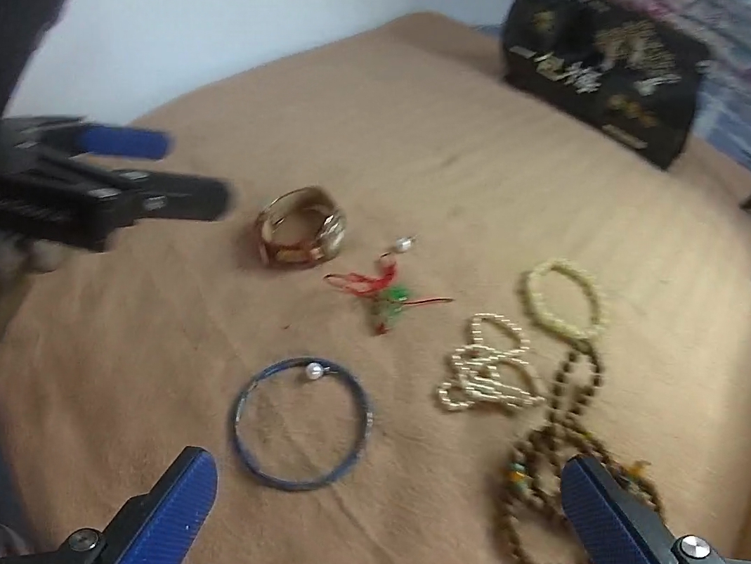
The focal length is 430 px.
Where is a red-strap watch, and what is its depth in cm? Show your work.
Position in the image: (304, 235)
Edges: (258, 248), (343, 211)
Apparent size = √((343 − 258)² + (248 − 211)²) = 93 px
Actual size ≈ 5.9 cm
Distance = focal length × actual size / apparent size = 430 × 5.9 / 93 = 27.3 cm
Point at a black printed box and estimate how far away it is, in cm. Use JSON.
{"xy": [599, 71], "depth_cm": 35.3}
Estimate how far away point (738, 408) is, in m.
0.202
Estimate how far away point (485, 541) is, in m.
0.171
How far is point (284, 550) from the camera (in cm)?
16.9
